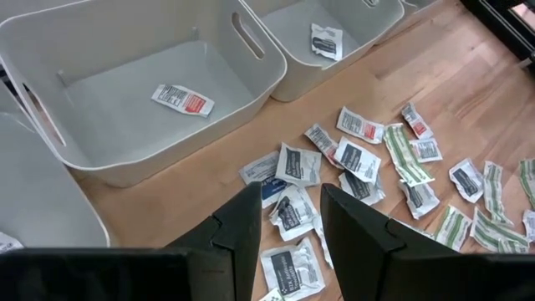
[request] The packet at (292,272) relative to the end effector axis, up/down, as seen from the wrist camera?
[reply] Down: 14.0 cm
[request] Along the approach axis only, how far from the fingertips to the packet at (292,272)?
[reply] About 10.7 cm
[request] Looking down the gripper's axis, how far ahead of the tips is the narrow pale green-white strip sachet at (411,170)?
[reply] About 21.4 cm
[request] How far do I need to slide sideways to line up with the white sachet at (299,161)?
[reply] Right: 2.3 cm
